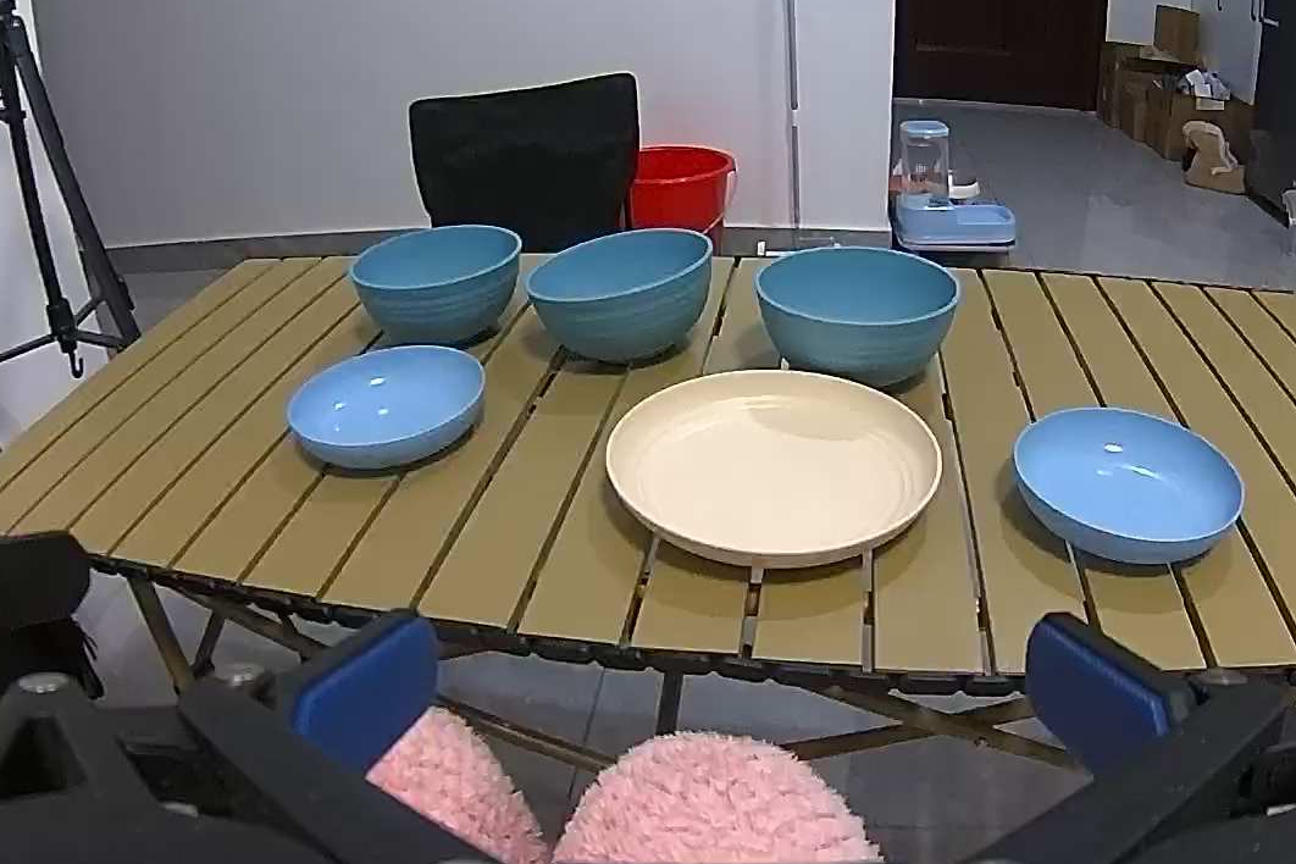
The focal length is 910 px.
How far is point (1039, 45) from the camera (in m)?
3.886
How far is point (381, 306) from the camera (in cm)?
66.5
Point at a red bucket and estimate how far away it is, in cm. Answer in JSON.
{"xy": [681, 187], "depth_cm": 185.7}
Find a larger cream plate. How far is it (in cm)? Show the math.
Location: (776, 469)
Opposite edges: (607, 469), (940, 469)
Apparent span = 940 - 607 = 333 px
Real span ~ 19.4 cm
Distance = focal length * real span / apparent span = 910 * 19.4 / 333 = 53.0 cm
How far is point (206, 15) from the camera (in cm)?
200.0
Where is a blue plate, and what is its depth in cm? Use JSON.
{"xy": [1122, 485], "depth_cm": 52.2}
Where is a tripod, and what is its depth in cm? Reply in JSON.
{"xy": [3, 66], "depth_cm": 73.1}
